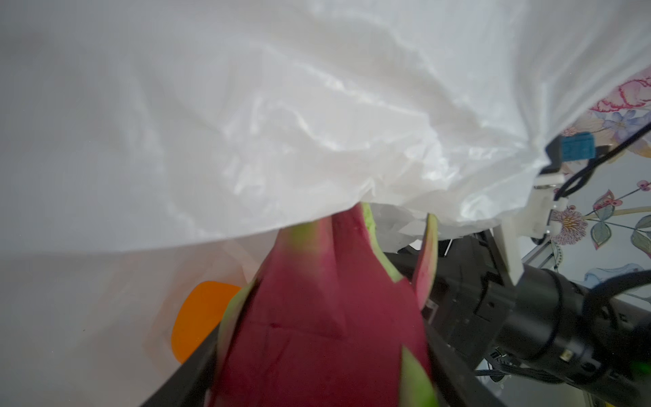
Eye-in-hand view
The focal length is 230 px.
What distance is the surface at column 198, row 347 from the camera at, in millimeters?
Approximately 64 millimeters.
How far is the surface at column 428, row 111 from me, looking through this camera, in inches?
Approximately 2.2 inches.
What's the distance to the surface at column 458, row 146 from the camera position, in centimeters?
Approximately 6.1 centimeters.
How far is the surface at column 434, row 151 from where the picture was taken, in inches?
Approximately 2.3 inches.
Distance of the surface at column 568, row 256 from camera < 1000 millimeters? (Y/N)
Y.
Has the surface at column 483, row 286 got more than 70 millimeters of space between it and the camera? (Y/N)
Y.
